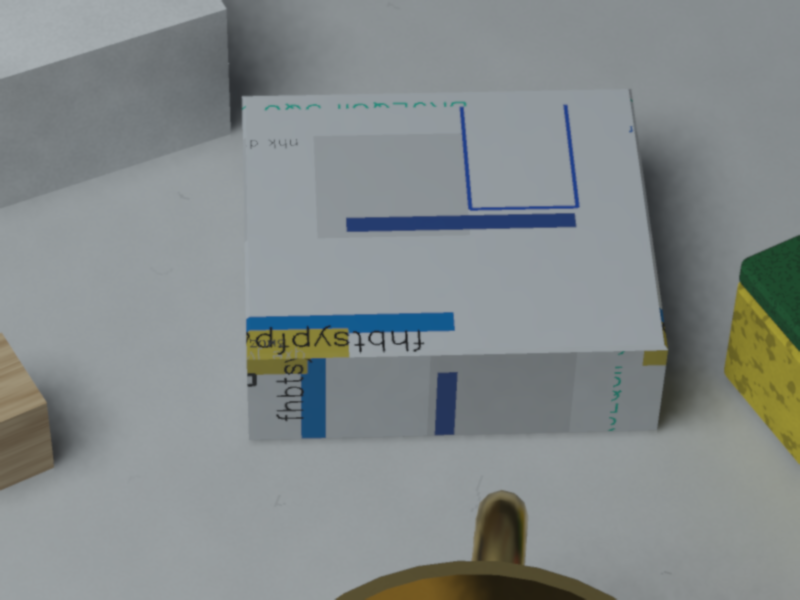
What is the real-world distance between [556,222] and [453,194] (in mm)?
24

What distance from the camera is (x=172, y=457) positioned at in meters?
0.64

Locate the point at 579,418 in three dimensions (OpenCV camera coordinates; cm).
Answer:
(4.0, 2.6, 64.2)

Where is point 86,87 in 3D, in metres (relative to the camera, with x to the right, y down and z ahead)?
(-0.073, -0.049, 0.671)

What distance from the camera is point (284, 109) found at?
0.67 metres

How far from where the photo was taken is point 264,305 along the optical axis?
63.0 cm

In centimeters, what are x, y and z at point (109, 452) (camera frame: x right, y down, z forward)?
(-6.4, 3.4, 64.0)

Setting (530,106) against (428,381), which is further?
(530,106)

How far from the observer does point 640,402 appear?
2.095 feet

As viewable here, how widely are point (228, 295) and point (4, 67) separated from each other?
7.3cm

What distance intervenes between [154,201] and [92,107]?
2.8 cm

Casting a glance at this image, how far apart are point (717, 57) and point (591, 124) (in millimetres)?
70

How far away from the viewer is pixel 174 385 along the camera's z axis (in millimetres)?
653

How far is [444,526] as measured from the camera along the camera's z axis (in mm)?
629

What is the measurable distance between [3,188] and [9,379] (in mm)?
74

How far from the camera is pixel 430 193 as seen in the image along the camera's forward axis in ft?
2.14

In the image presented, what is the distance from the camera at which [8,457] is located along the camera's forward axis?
0.63 metres

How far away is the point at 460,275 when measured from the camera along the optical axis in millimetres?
637

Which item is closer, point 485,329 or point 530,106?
point 485,329
